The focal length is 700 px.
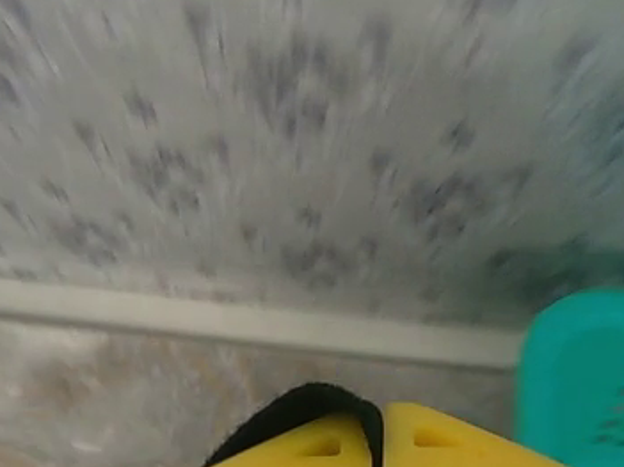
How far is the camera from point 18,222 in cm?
35.0

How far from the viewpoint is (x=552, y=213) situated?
0.27 meters

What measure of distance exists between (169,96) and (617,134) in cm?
15.7

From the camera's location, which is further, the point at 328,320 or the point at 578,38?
the point at 328,320

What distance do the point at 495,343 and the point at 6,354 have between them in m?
0.25

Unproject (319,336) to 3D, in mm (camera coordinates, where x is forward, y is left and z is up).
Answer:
(363, -4, -53)

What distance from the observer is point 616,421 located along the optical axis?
297mm

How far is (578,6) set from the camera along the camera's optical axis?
0.607ft

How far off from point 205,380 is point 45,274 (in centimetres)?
11.0

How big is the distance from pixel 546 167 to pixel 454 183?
36 millimetres

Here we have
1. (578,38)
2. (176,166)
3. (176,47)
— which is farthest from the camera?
(176,166)

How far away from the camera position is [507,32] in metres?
0.20

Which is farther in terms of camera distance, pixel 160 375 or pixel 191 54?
pixel 160 375

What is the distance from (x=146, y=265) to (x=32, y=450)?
0.10 meters

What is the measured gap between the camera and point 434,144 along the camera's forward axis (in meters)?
0.25

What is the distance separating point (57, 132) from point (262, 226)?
0.09 meters

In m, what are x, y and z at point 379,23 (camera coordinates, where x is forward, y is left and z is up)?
(0.203, -0.020, 0.063)

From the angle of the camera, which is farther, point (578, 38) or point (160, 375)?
point (160, 375)

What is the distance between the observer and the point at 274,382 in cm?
35.2

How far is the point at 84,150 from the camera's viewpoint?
11.27 inches

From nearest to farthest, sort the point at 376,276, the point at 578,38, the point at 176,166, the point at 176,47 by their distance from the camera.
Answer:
1. the point at 578,38
2. the point at 176,47
3. the point at 176,166
4. the point at 376,276

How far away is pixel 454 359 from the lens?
35.2cm

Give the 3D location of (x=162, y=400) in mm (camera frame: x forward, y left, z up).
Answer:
(351, 72, -81)
